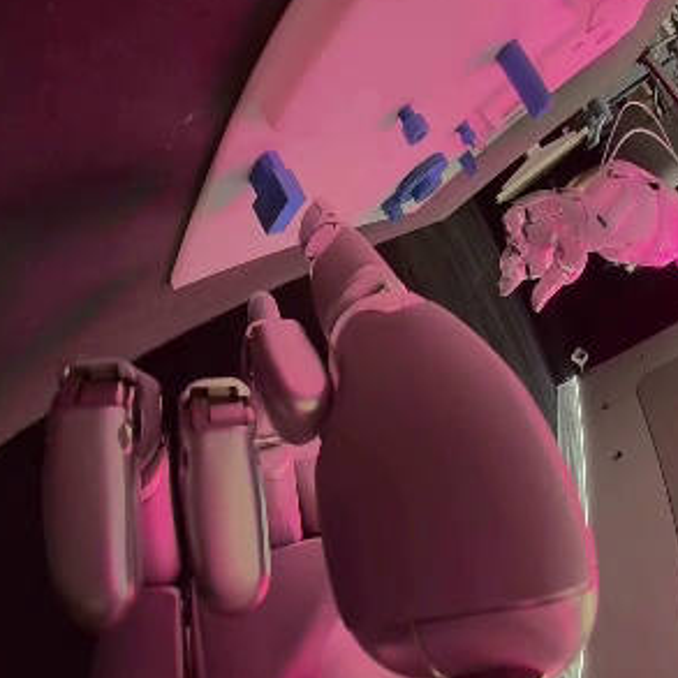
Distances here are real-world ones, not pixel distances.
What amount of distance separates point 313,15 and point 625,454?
97.89 inches

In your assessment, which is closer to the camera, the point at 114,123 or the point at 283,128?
the point at 114,123

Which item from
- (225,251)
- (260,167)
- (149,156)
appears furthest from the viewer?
(225,251)

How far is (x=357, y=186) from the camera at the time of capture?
22.9cm

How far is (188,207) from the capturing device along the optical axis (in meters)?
0.132

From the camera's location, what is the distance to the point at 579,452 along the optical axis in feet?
6.071

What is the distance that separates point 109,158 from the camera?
8.0 cm

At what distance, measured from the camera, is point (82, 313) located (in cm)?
12.9

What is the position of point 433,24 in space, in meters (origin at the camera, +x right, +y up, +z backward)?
(0.034, 0.095, -0.092)

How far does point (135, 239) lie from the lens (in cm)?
12.2

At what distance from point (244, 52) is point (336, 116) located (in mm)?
47

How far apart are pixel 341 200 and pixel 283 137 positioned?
0.111m

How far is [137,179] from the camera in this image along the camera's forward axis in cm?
9.6

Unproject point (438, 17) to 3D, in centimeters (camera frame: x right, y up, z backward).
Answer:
(3.6, 9.6, -8.9)

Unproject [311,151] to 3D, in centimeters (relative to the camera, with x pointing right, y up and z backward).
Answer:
(-1.4, 7.6, -14.7)

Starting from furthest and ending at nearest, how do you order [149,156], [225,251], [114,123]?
[225,251]
[149,156]
[114,123]

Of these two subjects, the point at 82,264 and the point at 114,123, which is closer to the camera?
the point at 114,123

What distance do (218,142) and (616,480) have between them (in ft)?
7.726

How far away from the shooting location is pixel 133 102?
7.1 centimetres

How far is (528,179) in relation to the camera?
1408 mm

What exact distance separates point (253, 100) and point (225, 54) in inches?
0.77

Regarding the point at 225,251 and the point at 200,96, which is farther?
the point at 225,251
